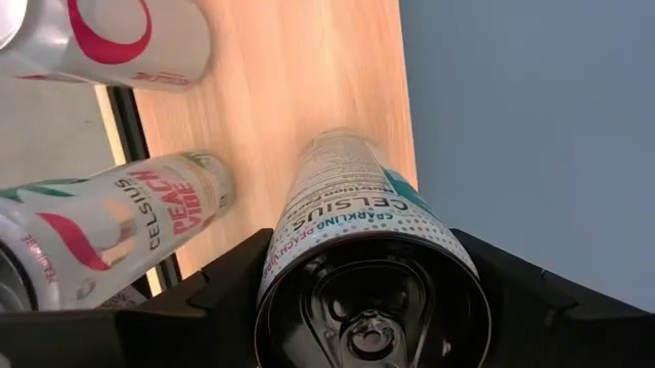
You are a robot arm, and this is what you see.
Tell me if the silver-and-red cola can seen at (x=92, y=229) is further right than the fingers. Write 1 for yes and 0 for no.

0

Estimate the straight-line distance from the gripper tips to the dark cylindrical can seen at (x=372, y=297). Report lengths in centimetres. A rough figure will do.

3 centimetres

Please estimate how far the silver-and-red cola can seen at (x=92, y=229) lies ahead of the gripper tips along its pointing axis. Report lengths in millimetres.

6 millimetres

